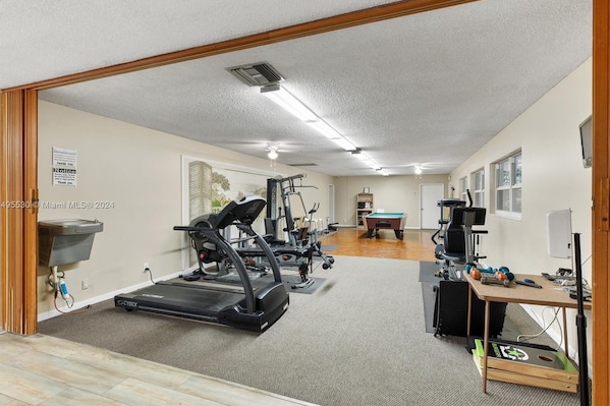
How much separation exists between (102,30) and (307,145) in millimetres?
3794

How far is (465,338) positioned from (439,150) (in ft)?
13.8

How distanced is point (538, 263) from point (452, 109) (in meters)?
1.85

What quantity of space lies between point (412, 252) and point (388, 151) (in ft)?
8.09

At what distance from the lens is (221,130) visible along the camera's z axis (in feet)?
14.0

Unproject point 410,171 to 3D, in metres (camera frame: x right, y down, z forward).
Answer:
(3.67, -1.09, 9.81)

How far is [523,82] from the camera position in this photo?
250cm

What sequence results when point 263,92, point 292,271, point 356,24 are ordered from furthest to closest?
point 292,271, point 263,92, point 356,24

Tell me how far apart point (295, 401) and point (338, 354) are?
643mm

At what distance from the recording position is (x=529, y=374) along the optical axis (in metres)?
1.83

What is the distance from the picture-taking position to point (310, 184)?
964cm

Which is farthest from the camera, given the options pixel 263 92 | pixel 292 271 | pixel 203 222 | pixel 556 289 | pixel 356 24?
pixel 292 271

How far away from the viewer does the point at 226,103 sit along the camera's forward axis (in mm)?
3091

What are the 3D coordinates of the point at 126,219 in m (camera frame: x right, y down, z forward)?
(-2.38, 0.22, 3.84)

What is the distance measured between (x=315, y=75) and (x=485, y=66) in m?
1.33

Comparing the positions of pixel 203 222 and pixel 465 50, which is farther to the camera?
pixel 203 222

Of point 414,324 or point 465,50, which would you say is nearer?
point 465,50

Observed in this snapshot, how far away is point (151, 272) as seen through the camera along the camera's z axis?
4178 millimetres

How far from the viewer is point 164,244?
4.43 m

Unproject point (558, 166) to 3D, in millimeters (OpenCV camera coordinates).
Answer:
(2223, -321, 2462)

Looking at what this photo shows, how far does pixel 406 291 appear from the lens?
12.6ft

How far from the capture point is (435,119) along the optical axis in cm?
370

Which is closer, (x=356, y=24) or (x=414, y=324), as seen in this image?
(x=356, y=24)
